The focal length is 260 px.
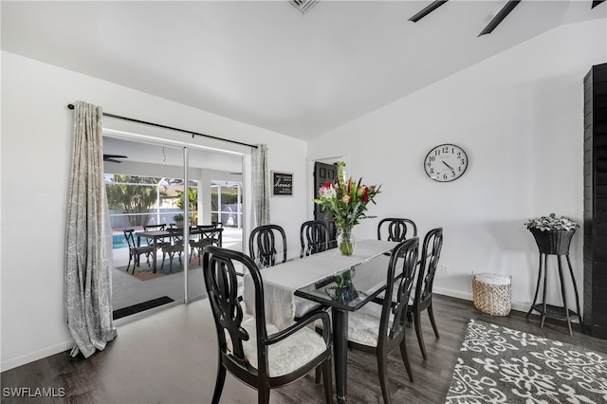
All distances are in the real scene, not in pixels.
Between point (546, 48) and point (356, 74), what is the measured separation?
2086 mm

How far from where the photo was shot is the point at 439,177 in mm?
3586

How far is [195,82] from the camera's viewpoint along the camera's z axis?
2.80 m

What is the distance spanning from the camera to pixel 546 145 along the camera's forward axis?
292 centimetres

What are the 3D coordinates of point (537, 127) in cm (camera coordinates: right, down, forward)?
(265, -84, 296)

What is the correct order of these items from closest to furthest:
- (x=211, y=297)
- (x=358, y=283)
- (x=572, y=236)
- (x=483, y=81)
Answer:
(x=211, y=297) < (x=358, y=283) < (x=572, y=236) < (x=483, y=81)

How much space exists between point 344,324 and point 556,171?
3030 millimetres

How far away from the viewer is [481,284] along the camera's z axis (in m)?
2.99

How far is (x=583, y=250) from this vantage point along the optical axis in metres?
2.71

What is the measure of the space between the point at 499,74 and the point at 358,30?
6.59ft

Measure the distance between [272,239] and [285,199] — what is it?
6.04 ft

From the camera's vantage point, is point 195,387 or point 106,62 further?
point 106,62

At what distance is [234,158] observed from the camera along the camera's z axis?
13.5ft

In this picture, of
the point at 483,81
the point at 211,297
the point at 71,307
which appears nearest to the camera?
the point at 211,297

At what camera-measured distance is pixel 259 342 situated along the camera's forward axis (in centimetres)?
125

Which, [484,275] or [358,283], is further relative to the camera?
[484,275]

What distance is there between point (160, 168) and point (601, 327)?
4.96m

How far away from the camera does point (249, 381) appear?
4.47 feet

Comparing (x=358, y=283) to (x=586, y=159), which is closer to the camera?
(x=358, y=283)

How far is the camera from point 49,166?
2.27 m

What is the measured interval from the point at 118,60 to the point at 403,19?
257 centimetres

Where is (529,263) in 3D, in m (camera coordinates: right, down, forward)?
(2.61, 0.71, 3.02)

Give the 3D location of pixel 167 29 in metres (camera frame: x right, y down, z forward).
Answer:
(-1.09, -1.38, 2.10)
